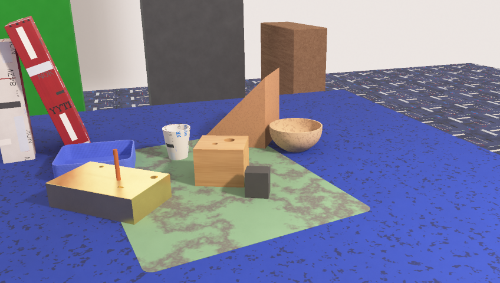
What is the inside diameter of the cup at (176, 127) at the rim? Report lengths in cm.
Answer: Around 4.4 cm
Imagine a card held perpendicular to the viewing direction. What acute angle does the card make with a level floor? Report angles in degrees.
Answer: Around 71°
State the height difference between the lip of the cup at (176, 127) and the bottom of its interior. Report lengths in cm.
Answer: Around 5.1 cm
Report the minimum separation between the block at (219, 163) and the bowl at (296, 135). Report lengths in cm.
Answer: Around 8.8 cm
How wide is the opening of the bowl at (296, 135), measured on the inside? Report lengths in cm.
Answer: Around 9.3 cm
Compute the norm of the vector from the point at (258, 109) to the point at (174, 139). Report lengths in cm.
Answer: Around 16.3 cm
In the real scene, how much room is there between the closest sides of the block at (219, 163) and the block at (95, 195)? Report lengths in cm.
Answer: Around 4.7 cm
